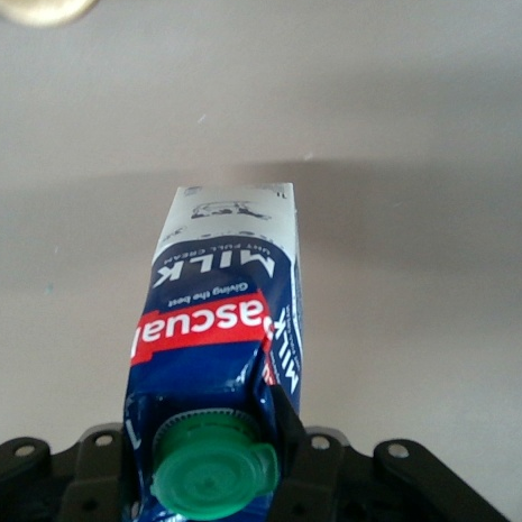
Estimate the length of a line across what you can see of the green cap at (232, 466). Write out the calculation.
Real span ≈ 3.4 cm
Endpoints: (155, 466), (277, 466)
Span in pixels = 277 − 155 = 122 px
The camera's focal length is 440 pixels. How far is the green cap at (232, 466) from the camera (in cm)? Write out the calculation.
Distance from the camera = focal length × real span ÷ span in pixels = 440 × 3.4 ÷ 122 = 12.3 cm
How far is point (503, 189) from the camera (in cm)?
40.4
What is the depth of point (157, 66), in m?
0.374
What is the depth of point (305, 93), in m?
0.377
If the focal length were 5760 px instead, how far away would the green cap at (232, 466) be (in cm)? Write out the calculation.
Distance from the camera = focal length × real span ÷ span in pixels = 5760 × 3.4 ÷ 122 = 160.5 cm
